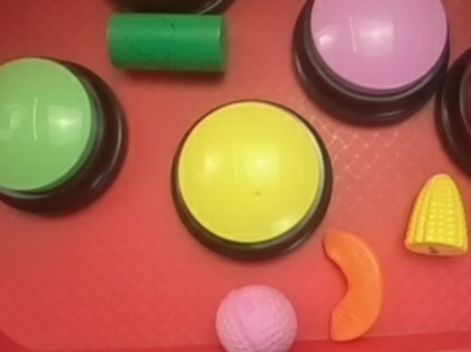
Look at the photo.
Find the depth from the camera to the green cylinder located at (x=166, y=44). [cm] Estimated at 27.5 centimeters.
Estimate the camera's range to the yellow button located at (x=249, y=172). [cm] Approximately 26.1 centimeters.
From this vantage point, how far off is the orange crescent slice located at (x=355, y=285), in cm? 27.6 centimeters, roughly.
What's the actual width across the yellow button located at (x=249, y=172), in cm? It's about 8.2 centimeters across.
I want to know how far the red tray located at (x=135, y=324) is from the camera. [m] 0.288 meters or so.
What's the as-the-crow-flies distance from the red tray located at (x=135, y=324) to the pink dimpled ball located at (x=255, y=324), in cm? Close to 7.6 centimeters.
